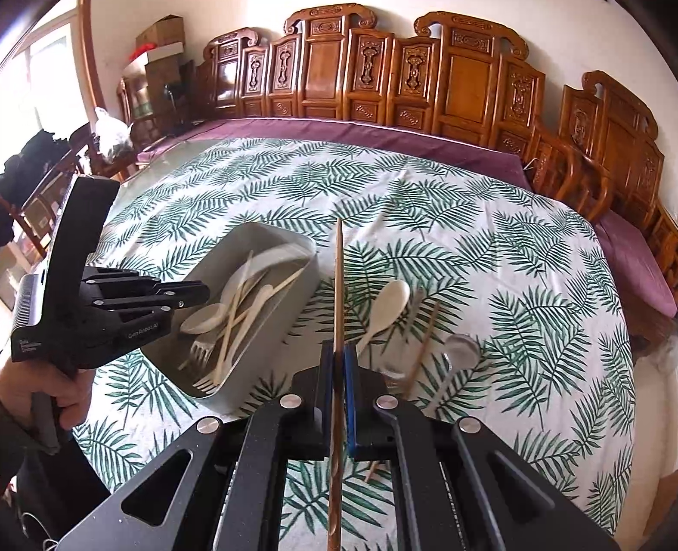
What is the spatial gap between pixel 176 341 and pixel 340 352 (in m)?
0.237

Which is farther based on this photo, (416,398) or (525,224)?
(525,224)

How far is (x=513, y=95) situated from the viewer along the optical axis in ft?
2.469

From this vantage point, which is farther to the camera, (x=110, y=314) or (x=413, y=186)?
(x=413, y=186)

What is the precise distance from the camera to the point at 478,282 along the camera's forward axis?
12.42 inches

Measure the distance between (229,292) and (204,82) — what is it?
189.9cm

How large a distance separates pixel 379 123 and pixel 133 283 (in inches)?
48.95

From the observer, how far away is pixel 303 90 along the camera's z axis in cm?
114.8

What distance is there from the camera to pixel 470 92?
842mm

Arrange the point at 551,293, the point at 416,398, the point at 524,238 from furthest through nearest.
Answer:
the point at 524,238, the point at 551,293, the point at 416,398

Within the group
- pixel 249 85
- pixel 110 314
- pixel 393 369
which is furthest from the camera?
pixel 249 85

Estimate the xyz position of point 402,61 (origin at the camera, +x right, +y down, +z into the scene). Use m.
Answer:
(0.286, -0.975, 0.888)

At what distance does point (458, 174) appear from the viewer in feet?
1.689

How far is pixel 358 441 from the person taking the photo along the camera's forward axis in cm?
6.4

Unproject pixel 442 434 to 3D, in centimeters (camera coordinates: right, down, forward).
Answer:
(3.2, 4.9, 6.7)

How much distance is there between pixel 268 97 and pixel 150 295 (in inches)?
59.82

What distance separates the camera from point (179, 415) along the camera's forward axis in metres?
0.209

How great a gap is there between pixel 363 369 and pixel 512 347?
0.247 m

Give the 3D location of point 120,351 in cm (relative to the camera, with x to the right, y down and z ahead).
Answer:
(-12.5, 4.2, 10.9)

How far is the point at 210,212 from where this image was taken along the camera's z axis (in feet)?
1.436

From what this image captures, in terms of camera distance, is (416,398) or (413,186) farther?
(413,186)

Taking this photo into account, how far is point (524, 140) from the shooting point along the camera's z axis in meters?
0.837

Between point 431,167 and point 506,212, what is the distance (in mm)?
195
